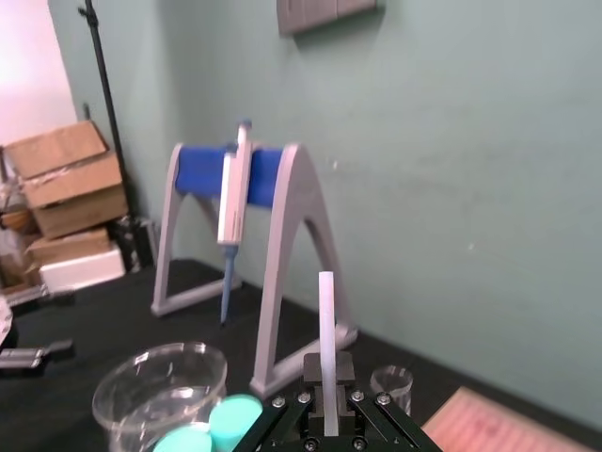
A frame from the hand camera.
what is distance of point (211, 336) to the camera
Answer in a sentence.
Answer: The depth is 22 in.
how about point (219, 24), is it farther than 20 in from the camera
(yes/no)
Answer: Yes.
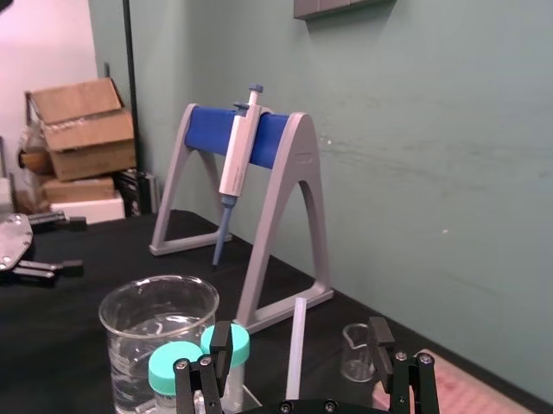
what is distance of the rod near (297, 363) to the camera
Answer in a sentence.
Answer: The depth is 8 in.
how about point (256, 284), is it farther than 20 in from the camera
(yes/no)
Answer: No.
